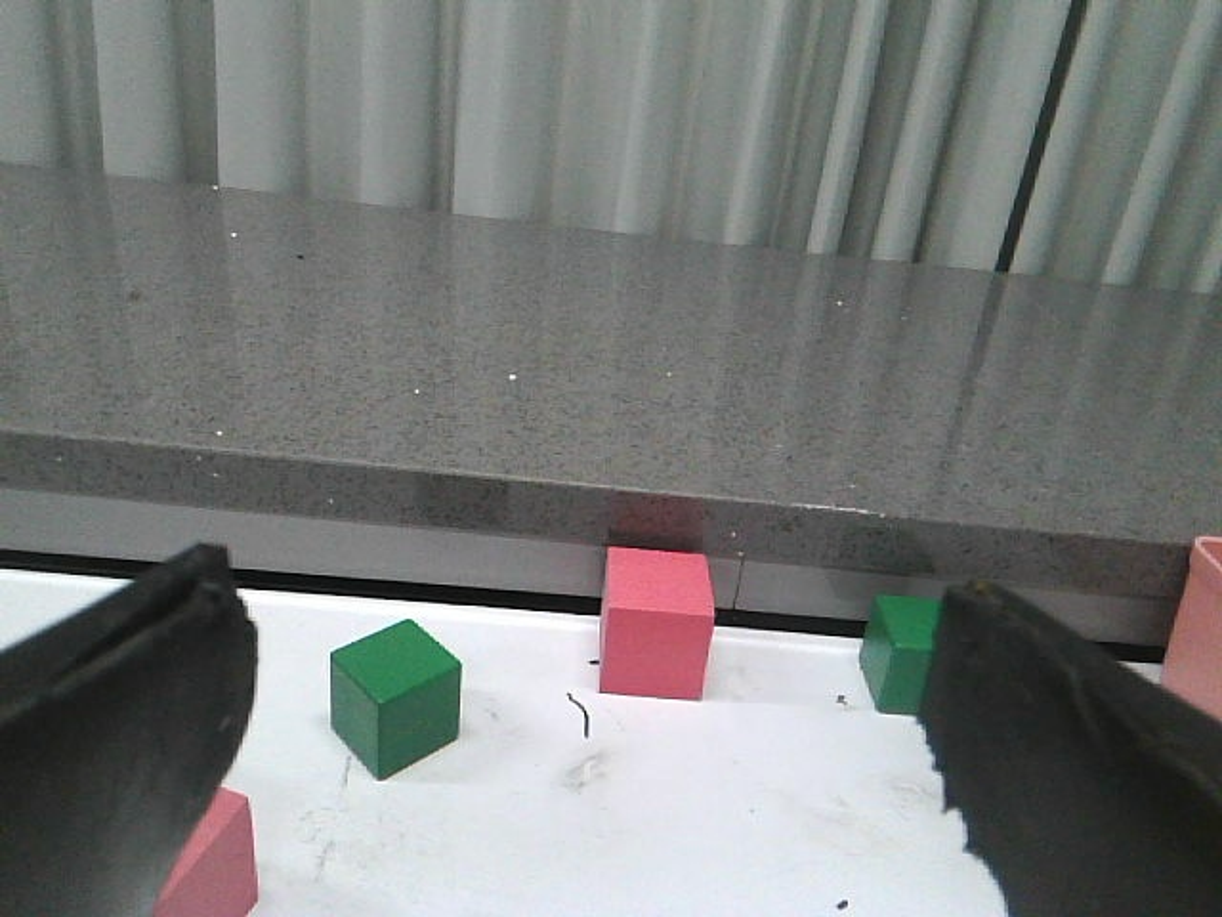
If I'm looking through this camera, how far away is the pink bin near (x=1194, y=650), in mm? 547 mm.
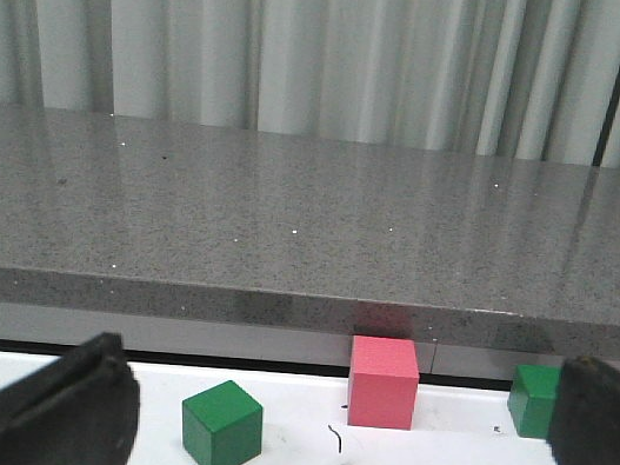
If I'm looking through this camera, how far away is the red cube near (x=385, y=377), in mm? 510 mm.
